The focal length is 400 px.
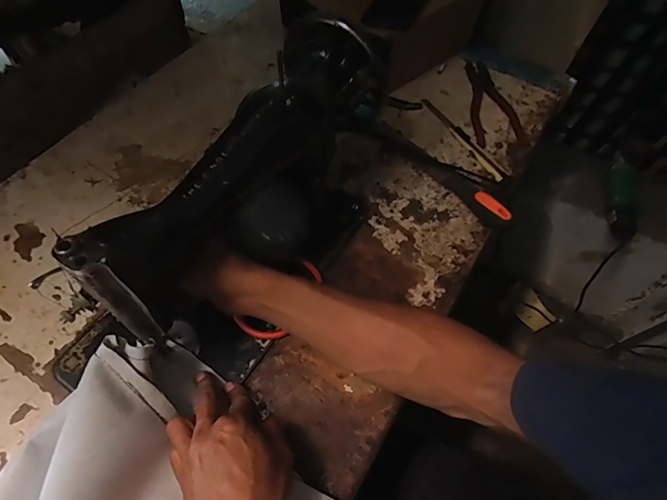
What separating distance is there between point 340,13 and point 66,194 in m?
0.446

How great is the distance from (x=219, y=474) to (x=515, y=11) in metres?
0.858

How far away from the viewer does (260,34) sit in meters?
0.718

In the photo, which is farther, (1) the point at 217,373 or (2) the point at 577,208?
(2) the point at 577,208

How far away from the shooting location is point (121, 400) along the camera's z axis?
0.343m

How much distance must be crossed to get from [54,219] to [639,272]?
4.388 ft

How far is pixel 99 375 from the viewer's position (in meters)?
0.342

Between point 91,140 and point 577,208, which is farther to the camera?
point 577,208

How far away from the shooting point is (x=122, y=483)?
1.039 ft

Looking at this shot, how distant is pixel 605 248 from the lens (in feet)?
3.554

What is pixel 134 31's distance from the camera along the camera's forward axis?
78.7cm

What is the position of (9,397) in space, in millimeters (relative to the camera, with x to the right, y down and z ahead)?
(-324, 148, 408)

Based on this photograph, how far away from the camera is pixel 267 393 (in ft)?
1.368

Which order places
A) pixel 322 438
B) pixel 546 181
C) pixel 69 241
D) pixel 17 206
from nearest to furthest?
pixel 69 241, pixel 322 438, pixel 17 206, pixel 546 181

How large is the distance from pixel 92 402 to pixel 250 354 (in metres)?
0.153

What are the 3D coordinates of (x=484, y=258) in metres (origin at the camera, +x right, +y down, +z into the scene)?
(0.519, 0.031, 1.377)

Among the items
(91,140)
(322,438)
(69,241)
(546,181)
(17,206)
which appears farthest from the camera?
(546,181)

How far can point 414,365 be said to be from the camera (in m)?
0.365

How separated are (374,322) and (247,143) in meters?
0.198

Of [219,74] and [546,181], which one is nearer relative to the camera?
[219,74]

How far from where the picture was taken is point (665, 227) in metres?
1.050

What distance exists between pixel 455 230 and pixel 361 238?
12.7 centimetres

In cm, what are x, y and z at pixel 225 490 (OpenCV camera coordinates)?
(-7.7, 17.3, 28.9)
